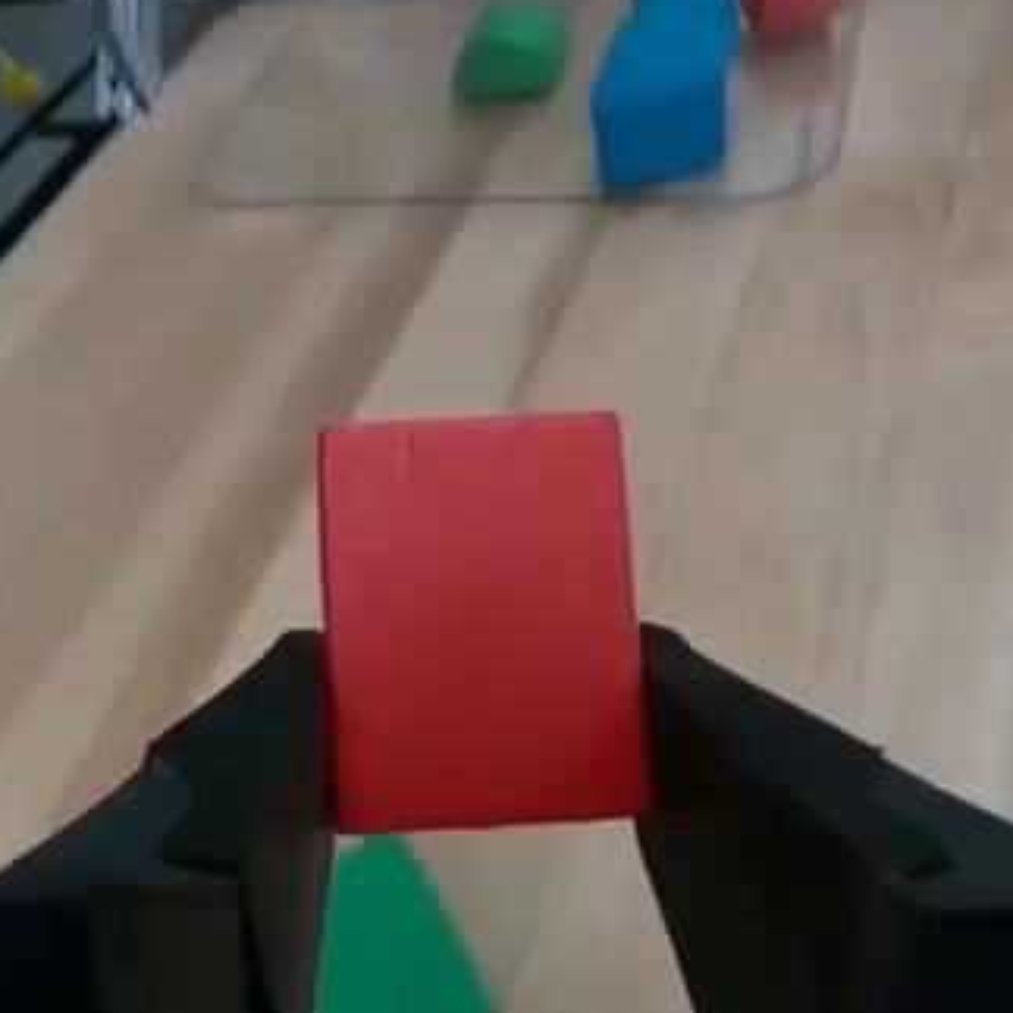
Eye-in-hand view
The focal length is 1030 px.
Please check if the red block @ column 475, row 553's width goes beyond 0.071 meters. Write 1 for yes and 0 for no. 0
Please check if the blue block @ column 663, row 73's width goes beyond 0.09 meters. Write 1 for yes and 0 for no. 0
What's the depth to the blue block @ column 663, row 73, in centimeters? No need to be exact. Roughly 30 centimeters from the viewpoint.
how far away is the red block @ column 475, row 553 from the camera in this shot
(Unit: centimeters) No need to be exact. It's about 10 centimeters away.
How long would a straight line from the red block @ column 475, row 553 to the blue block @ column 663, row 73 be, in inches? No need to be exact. Best guess: 10 inches.
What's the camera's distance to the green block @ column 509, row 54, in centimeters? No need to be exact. The green block @ column 509, row 54 sits about 36 centimeters away.
